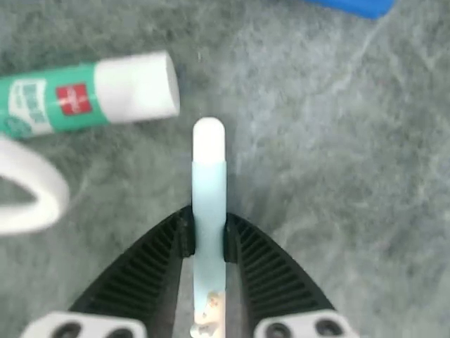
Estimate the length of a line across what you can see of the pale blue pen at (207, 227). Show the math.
True span ≈ 1.1 cm
Opposite edges: (194, 227), (224, 227)
Apparent span = 224 − 194 = 30 px
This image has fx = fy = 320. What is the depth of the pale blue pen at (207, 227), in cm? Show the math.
Distance from the camera = focal length × true span / apparent span = 320 × 1.1 / 30 = 11.7 cm
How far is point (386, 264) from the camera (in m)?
0.131
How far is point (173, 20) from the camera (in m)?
0.108
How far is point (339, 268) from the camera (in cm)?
13.2
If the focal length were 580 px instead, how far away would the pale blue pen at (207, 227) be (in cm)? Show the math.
Distance from the camera = focal length × true span / apparent span = 580 × 1.1 / 30 = 21.3 cm
